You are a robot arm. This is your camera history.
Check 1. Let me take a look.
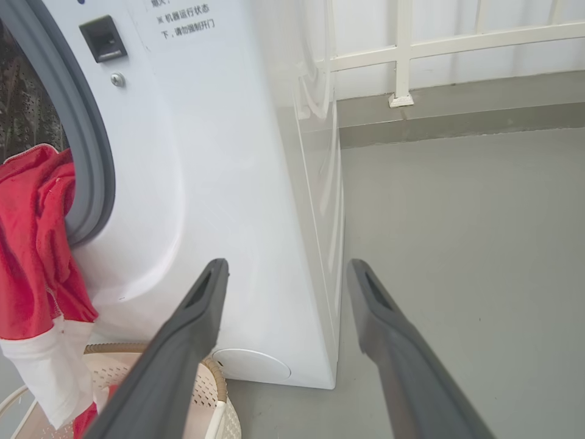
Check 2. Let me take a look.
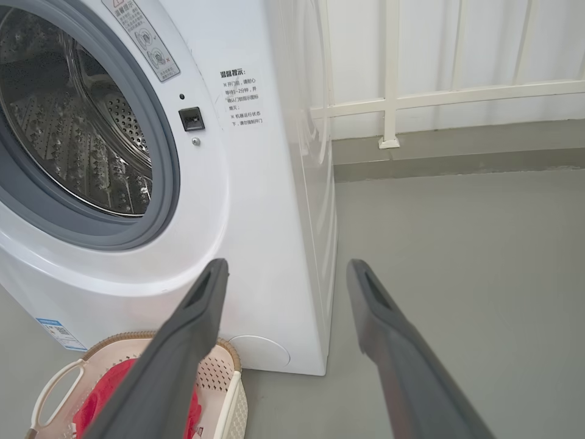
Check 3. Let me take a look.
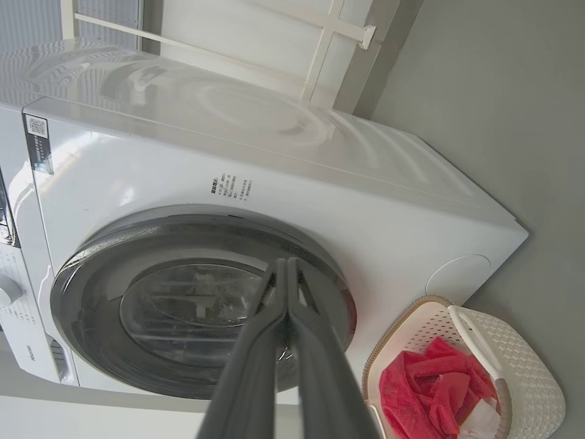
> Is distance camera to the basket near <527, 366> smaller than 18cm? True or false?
False
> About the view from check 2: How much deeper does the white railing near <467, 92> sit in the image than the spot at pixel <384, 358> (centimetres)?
Approximately 103.4cm
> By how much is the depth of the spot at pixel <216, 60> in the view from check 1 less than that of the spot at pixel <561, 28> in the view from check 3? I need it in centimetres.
36.7cm
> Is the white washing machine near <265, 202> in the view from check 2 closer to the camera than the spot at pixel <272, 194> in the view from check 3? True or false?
True
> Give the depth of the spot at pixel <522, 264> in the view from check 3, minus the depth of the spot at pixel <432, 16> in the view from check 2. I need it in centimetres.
-55.5cm
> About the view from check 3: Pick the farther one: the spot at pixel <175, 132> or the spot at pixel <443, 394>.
The spot at pixel <443, 394>
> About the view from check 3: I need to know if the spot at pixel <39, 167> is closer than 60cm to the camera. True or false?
True
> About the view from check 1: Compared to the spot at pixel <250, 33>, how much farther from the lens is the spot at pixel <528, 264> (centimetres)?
Approximately 40.9cm
